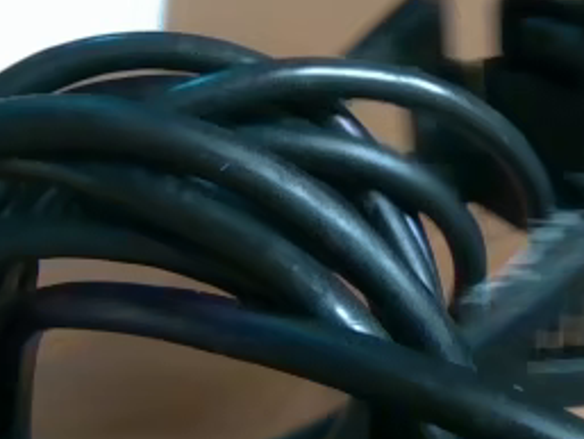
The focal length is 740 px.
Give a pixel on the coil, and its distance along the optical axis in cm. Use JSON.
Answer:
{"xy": [160, 239], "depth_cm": 8.8}

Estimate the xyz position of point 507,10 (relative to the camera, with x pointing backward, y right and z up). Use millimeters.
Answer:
(-209, 63, 62)

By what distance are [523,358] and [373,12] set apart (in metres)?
0.845

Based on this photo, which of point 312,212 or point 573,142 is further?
point 573,142

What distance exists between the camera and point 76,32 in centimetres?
99.0

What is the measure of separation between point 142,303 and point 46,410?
531 mm

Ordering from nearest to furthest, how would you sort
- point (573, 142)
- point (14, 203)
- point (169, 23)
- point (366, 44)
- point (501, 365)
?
point (14, 203) → point (501, 365) → point (573, 142) → point (366, 44) → point (169, 23)

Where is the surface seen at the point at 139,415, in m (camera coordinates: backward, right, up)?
(-0.587, -0.106, -0.142)

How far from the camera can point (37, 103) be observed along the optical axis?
87 mm

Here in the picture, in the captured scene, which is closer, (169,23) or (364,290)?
(364,290)

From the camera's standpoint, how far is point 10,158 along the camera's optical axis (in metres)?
0.089

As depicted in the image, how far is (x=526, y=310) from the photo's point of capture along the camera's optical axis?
0.116m

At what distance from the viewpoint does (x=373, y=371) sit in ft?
0.242

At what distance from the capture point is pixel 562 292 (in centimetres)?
11.7

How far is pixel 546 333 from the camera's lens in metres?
0.119

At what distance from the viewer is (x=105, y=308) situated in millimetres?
92

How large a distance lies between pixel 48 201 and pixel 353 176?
0.036 m

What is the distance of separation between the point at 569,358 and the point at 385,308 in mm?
64
